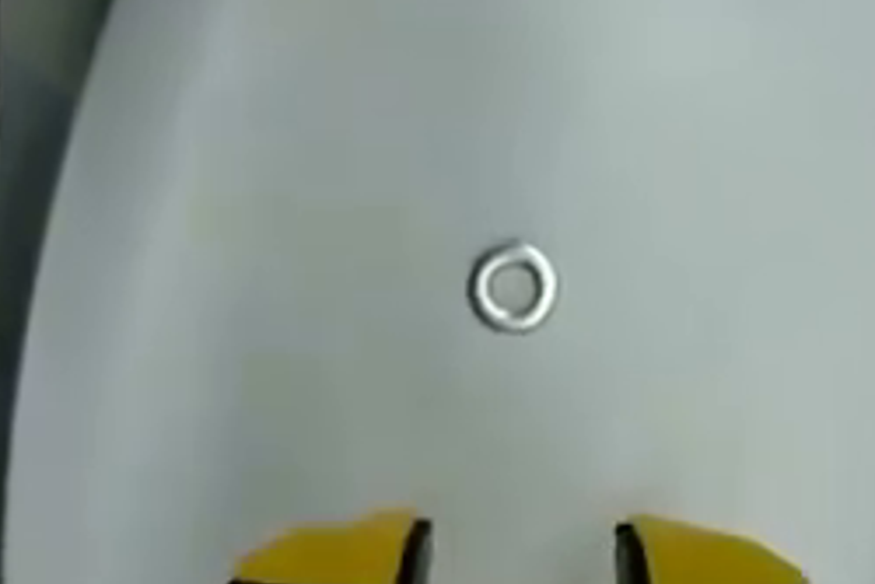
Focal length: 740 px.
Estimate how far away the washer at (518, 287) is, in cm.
16.0
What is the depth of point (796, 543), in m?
0.149
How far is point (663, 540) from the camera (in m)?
0.094
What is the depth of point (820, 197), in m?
0.169
